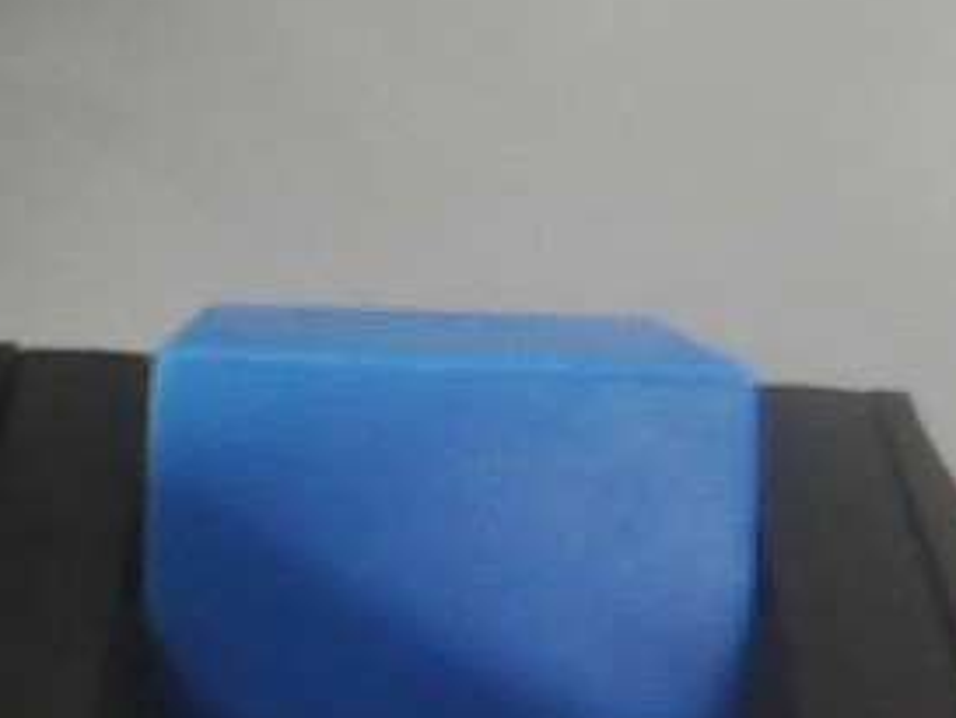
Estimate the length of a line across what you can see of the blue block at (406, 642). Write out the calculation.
Real span ≈ 3.3 cm
Endpoints: (156, 636), (744, 651)
Apparent span = sqrt((744 - 156)^2 + (651 - 636)^2) = 588 px
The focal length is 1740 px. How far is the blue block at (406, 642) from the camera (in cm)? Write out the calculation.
Depth = focal length * real span / apparent span = 1740 * 3.3 / 588 = 9.8 cm
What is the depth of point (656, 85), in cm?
130.1
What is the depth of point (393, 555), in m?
0.100
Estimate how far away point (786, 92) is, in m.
1.347
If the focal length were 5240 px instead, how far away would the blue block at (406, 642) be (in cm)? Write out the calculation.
Depth = focal length * real span / apparent span = 5240 * 3.3 / 588 = 29.4 cm
